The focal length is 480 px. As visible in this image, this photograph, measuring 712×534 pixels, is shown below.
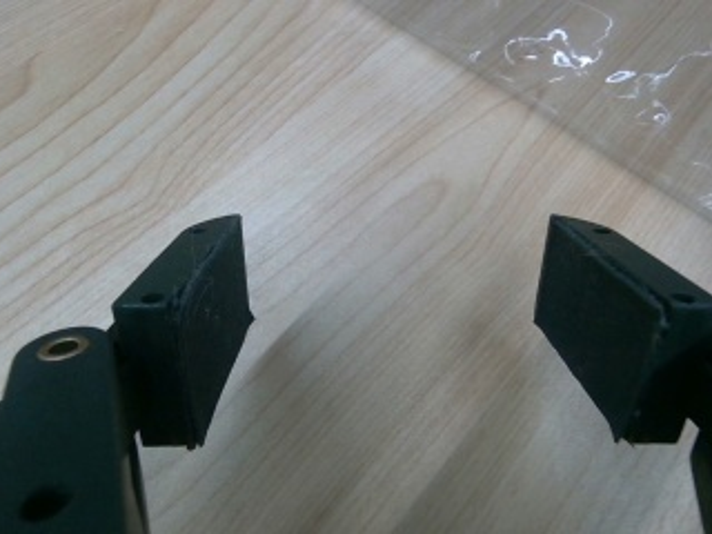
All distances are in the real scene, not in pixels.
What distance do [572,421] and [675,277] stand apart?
0.153ft

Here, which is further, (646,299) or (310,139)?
(310,139)

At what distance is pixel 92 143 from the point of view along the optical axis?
0.144 meters

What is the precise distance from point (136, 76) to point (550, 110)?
0.431ft

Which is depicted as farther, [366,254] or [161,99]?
[161,99]

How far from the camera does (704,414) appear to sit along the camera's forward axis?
2.72 inches

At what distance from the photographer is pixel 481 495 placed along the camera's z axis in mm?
101

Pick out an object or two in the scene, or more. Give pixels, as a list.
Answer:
- clear plastic bag [673, 101]

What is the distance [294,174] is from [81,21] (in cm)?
10.2

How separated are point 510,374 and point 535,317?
15mm

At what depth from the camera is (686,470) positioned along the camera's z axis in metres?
0.102

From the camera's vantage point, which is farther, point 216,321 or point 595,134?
point 595,134

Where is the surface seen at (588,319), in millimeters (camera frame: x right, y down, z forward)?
(42, 9, 85)

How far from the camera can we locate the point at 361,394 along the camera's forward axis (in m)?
0.111

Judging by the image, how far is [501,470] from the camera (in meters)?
0.103

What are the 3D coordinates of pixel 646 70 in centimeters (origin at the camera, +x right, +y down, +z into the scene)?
(9.4, -6.4, 15.3)

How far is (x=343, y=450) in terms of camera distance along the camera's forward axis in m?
0.106

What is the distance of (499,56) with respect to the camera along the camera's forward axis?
15.7 cm
